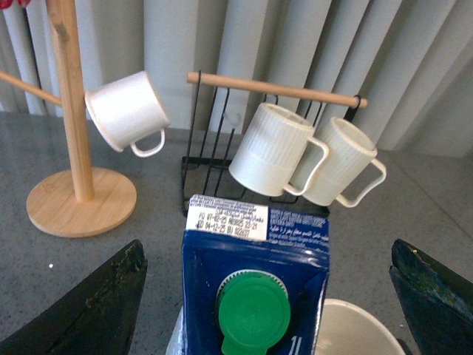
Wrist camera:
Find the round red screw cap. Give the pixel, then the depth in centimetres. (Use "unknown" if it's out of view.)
unknown

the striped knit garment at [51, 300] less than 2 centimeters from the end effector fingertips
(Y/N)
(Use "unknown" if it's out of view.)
unknown

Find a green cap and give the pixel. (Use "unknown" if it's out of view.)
[253, 311]

